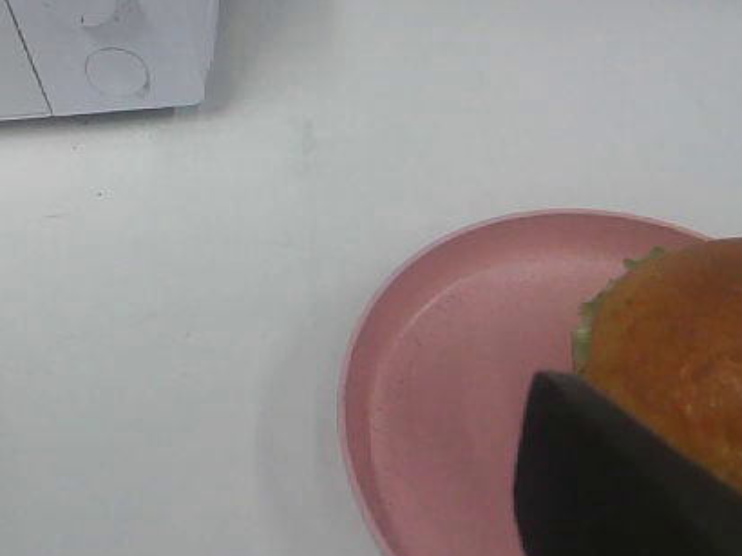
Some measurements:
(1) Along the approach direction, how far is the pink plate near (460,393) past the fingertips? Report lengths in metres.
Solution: Approx. 0.231 metres
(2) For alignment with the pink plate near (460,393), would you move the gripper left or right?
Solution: Right
